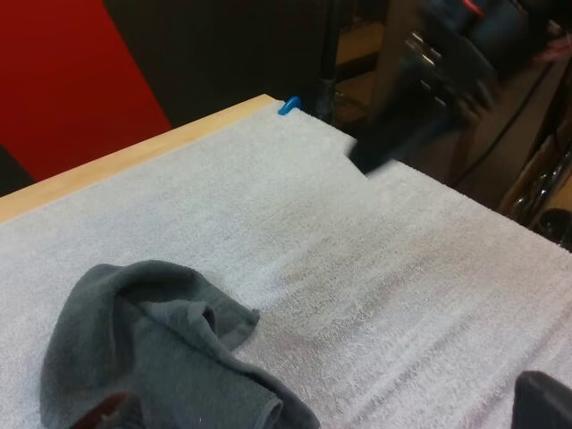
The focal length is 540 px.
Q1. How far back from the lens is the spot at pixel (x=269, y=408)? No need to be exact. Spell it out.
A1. Sixteen inches

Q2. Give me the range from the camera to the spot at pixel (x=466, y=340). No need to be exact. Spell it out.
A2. Nineteen inches

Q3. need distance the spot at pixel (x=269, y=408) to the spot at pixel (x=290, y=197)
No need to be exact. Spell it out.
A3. Ten inches

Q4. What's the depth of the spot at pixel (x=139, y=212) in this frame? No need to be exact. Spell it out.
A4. Twenty-three inches

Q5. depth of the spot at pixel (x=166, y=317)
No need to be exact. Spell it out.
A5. Eighteen inches

